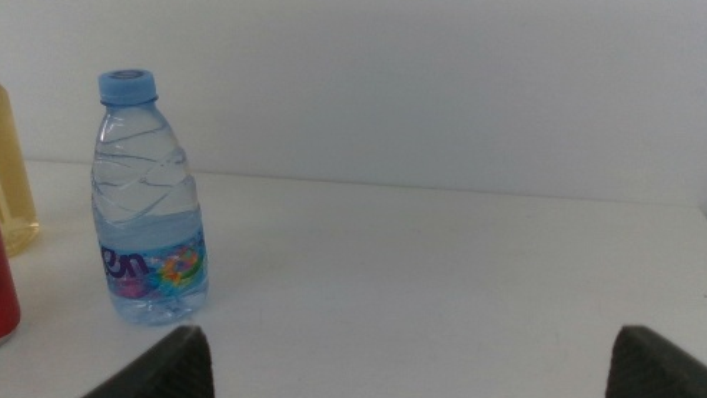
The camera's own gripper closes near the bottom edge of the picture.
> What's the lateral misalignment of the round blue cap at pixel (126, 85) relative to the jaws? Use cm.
left by 15.4
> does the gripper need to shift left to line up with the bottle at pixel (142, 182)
Yes.
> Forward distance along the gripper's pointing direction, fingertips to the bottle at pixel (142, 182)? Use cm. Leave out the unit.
27.5
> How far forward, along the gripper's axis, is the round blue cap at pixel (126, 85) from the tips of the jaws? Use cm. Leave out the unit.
28.0
